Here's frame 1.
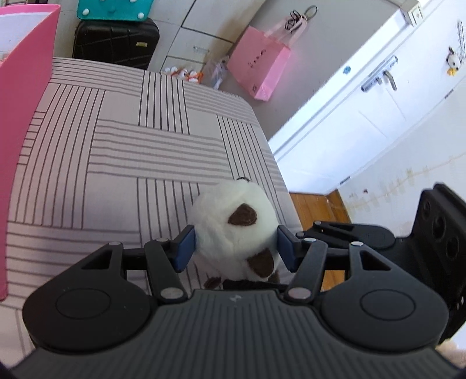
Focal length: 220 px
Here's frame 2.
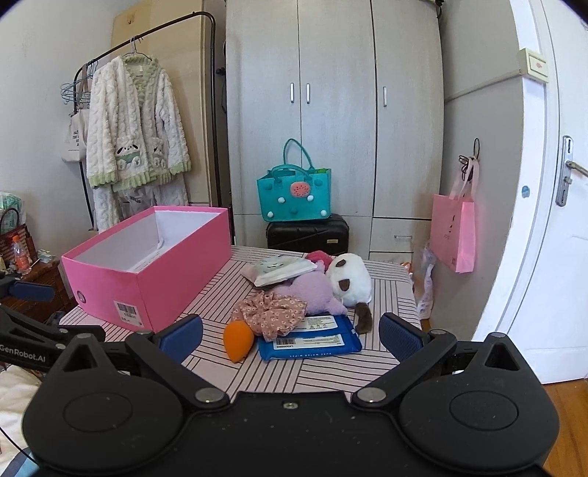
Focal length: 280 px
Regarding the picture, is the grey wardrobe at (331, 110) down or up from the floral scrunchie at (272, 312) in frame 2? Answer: up
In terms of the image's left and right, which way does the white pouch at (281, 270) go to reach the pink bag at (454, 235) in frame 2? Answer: right
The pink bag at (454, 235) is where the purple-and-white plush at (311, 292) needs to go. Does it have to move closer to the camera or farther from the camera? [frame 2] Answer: farther
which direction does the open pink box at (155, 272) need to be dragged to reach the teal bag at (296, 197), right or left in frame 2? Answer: right
